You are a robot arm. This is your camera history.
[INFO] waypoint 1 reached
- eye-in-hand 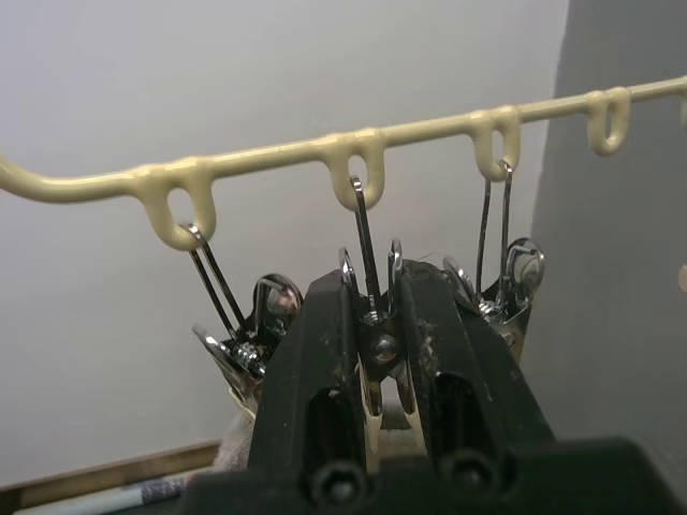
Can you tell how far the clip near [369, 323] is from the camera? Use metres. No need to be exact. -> 0.10 metres.
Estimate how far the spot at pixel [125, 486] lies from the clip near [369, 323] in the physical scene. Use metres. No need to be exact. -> 1.06 metres.
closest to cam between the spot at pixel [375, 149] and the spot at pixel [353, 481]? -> The spot at pixel [353, 481].
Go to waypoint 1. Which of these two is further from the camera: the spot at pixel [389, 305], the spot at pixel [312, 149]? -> The spot at pixel [312, 149].
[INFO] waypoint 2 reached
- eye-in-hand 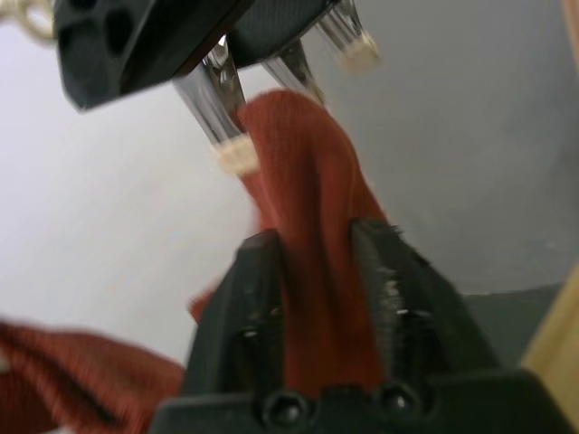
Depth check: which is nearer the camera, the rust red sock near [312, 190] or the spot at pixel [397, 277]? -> The spot at pixel [397, 277].
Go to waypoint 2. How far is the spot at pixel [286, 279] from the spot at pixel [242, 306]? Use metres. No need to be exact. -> 0.03 metres.
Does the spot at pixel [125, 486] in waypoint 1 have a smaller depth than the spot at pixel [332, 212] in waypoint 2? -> No.
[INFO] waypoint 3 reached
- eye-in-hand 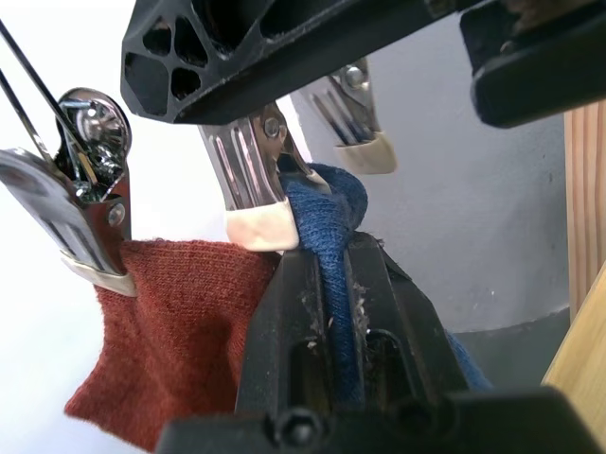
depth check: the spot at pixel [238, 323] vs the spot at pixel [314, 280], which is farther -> The spot at pixel [238, 323].
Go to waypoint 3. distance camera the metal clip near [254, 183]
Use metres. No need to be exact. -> 0.10 metres.
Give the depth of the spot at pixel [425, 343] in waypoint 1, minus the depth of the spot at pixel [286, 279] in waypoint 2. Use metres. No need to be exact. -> -0.03 metres.
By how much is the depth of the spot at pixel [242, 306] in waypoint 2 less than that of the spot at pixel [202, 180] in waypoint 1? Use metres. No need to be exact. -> 0.04 metres.
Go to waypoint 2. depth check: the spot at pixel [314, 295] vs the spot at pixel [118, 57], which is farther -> The spot at pixel [314, 295].
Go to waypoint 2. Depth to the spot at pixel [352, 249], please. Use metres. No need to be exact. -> 0.10 metres.
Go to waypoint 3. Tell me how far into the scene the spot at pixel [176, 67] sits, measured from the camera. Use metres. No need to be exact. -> 0.07 metres.
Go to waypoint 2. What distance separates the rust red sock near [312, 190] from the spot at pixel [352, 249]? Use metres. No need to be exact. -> 0.02 metres.
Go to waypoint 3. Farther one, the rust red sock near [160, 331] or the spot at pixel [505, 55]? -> The rust red sock near [160, 331].
